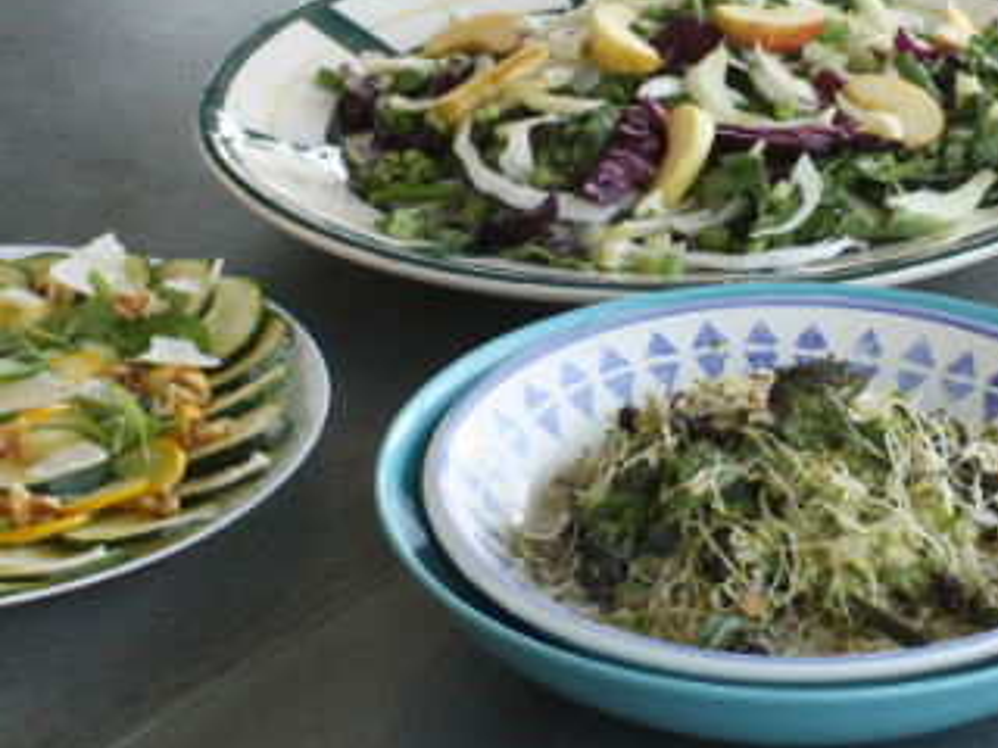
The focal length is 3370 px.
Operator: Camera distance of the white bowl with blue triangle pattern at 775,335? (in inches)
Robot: 47.3 in
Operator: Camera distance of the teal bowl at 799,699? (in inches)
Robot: 40.1 in
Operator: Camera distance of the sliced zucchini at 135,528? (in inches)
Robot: 44.7 in
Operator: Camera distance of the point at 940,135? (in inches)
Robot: 54.2 in
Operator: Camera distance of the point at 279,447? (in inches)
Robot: 46.7 in
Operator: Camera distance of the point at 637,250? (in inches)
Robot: 51.0 in
